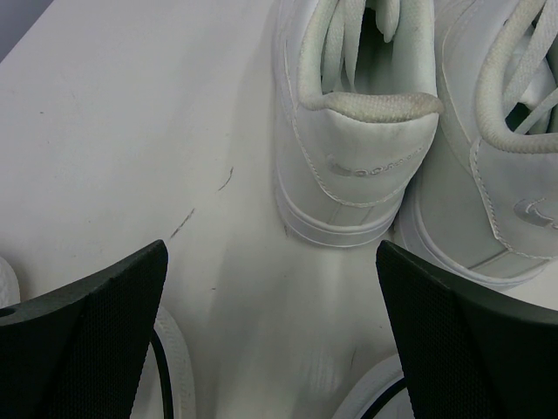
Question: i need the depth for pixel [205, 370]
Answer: 0.177 meters.

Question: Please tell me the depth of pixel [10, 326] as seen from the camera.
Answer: 0.064 meters.

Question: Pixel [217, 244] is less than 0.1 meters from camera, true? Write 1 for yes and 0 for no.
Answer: 0

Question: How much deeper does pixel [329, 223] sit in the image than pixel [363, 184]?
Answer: 0.036 meters.

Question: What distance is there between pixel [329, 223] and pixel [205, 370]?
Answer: 0.100 meters.

